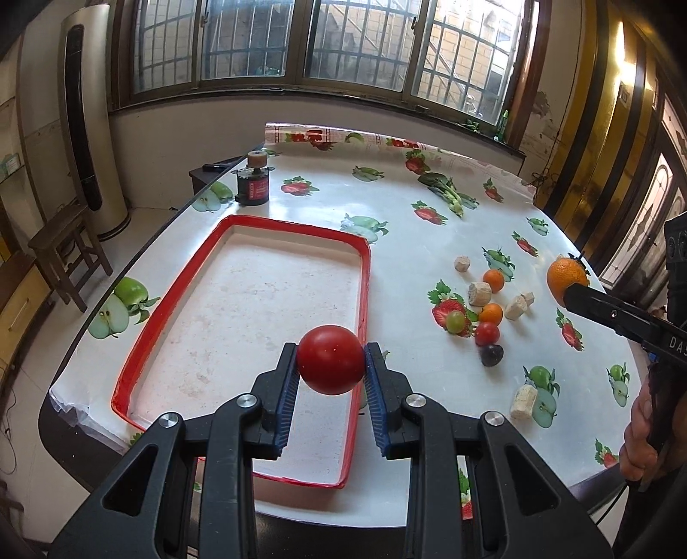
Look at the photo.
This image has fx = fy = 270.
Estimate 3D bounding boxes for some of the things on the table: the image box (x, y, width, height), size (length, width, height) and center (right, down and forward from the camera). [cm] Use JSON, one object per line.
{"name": "dark purple grape", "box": [479, 344, 25, 23], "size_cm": [2.9, 1.9, 2.3], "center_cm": [17.3, 9.1, 26.6]}
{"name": "green grape", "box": [446, 310, 21, 25], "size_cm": [2.5, 1.9, 2.1], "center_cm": [13.4, 5.4, 29.6]}

